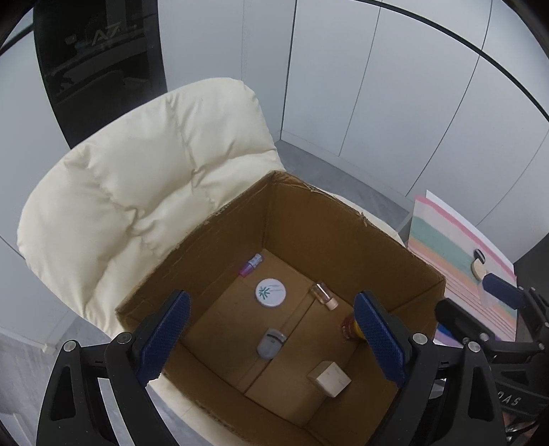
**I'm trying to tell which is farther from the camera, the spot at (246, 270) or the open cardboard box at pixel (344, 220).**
The more distant is the spot at (246, 270).

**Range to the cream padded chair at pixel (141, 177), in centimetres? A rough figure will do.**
The depth is 30 cm.

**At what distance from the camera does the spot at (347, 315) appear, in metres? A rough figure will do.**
That's 0.39 m.

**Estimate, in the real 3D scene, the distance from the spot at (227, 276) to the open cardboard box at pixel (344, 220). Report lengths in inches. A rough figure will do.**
It's about 9 in.

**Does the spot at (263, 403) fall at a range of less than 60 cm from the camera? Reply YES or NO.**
YES.

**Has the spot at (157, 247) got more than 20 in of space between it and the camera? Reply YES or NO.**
NO.

